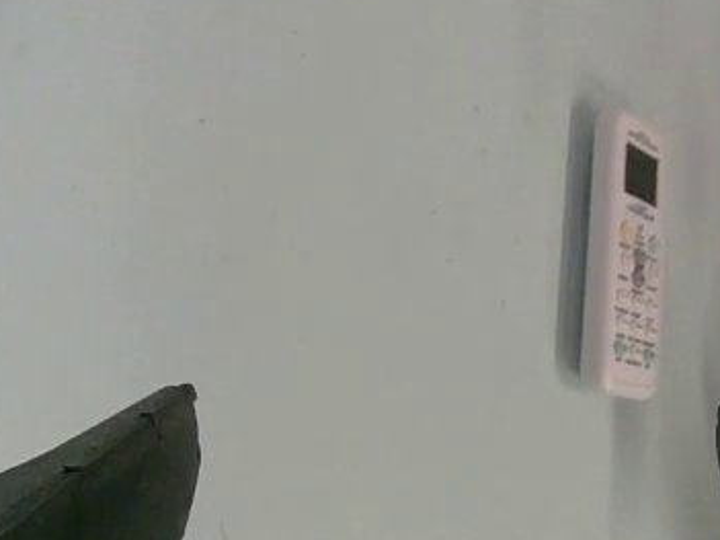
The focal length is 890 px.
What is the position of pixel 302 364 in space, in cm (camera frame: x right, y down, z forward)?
(-1.8, 3.1, 29.2)

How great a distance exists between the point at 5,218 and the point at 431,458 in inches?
6.70

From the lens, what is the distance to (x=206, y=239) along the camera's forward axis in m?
0.272

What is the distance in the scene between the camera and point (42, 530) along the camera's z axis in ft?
0.322

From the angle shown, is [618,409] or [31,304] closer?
[31,304]

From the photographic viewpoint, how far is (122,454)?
0.121 meters

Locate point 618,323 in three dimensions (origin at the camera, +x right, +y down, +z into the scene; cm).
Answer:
(11.7, 2.4, 38.9)

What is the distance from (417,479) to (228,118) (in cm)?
14.4

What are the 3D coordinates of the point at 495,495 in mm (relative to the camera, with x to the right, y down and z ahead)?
(55, 91, 350)

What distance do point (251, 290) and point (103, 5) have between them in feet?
0.300

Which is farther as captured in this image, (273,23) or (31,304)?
(273,23)

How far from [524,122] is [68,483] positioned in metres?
0.309

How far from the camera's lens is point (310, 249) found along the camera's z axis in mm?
299

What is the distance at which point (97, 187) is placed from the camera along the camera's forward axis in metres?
0.251

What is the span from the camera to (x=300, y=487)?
287 millimetres

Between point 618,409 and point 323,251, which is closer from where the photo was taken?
point 323,251

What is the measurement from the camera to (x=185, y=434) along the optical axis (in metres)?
0.149

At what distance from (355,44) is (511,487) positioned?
0.185 meters

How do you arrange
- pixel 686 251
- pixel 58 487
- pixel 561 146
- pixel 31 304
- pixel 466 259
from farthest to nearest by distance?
1. pixel 686 251
2. pixel 561 146
3. pixel 466 259
4. pixel 31 304
5. pixel 58 487

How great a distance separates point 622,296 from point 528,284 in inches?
1.99

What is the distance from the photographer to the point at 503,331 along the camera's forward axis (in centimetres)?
36.2

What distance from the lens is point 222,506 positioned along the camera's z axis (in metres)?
0.268

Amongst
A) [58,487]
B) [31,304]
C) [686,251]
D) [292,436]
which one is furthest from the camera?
[686,251]
